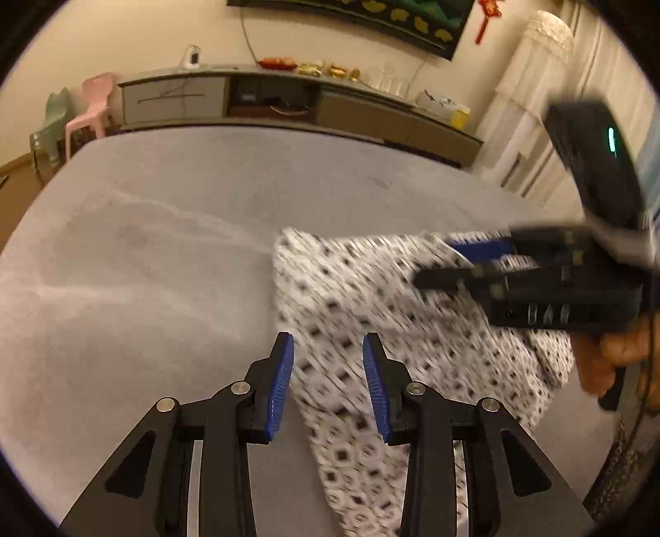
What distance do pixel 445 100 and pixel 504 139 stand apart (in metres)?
0.52

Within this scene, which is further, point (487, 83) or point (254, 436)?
point (487, 83)

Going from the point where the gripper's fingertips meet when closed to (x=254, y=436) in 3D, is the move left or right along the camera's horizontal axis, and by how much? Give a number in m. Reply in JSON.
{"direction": "left", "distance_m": 0.021}

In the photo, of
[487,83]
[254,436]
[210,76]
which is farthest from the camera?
[487,83]

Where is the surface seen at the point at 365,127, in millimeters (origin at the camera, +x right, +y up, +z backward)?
(232, 841, -1311)

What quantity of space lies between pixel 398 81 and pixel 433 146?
496 millimetres

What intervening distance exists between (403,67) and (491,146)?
2.787 ft

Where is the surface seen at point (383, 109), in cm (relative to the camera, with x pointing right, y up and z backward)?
(32.9, 92.8, -122.4)

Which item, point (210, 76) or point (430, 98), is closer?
point (210, 76)

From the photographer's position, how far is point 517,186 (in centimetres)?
148.5

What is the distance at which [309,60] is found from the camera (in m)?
1.18

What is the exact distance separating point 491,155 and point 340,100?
46.18 inches

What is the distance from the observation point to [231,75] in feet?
3.27

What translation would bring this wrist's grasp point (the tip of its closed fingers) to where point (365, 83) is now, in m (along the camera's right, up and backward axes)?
(0.259, 1.250, -1.178)

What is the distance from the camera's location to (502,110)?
1.21 meters

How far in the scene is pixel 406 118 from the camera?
50.23 inches

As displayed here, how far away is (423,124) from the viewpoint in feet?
4.30

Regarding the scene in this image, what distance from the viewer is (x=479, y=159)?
152.8 centimetres

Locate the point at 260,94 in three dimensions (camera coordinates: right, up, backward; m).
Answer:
(-0.381, 1.039, -1.202)

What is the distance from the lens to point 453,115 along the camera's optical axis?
4.521 ft

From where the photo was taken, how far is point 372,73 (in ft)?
4.06

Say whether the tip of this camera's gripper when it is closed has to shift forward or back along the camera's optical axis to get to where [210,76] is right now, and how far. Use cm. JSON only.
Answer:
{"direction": "forward", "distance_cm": 81.4}

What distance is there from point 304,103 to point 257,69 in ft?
1.19

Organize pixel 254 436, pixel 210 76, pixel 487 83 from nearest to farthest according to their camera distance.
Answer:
pixel 254 436 < pixel 210 76 < pixel 487 83

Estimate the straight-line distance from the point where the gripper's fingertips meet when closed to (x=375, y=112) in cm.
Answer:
148.4

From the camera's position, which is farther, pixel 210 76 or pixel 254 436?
pixel 210 76

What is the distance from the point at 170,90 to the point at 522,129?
7.380 feet
